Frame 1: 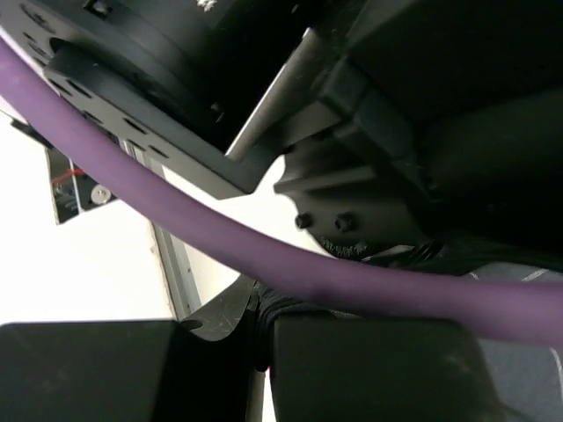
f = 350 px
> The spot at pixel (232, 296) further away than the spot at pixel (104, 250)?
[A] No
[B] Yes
[A] No
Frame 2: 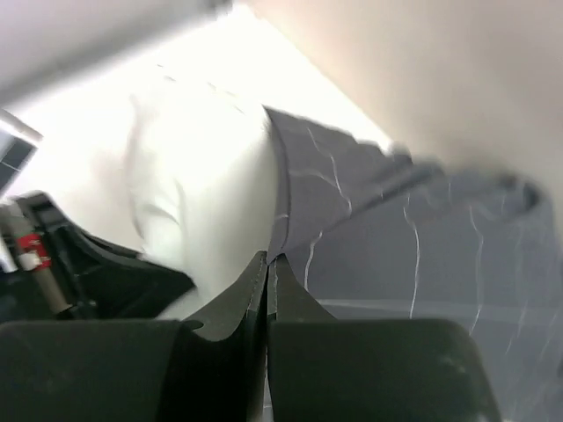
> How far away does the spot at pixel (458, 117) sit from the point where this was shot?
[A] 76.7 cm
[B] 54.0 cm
[B] 54.0 cm
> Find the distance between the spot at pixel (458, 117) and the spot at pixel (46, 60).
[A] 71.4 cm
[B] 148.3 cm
[A] 71.4 cm
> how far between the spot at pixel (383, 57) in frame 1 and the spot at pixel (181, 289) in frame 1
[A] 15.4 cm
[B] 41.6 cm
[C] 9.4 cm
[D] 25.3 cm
[B] 41.6 cm
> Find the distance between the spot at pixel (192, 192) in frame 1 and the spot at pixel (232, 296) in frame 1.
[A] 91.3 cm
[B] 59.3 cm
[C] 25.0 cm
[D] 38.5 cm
[D] 38.5 cm
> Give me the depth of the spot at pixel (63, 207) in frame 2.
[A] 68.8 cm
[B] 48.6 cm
[B] 48.6 cm
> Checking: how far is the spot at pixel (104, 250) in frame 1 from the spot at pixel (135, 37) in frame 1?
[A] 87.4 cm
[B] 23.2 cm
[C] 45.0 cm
[C] 45.0 cm
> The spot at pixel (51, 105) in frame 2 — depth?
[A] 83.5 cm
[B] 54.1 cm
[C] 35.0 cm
[B] 54.1 cm
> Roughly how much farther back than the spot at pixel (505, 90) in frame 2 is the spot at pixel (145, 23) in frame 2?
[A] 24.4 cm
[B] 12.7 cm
[A] 24.4 cm
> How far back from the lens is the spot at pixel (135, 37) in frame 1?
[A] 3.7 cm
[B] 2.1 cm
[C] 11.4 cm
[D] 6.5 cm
[D] 6.5 cm
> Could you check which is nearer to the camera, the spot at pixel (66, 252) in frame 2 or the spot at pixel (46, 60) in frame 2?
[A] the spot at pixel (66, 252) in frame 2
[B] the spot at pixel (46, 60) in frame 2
[A] the spot at pixel (66, 252) in frame 2
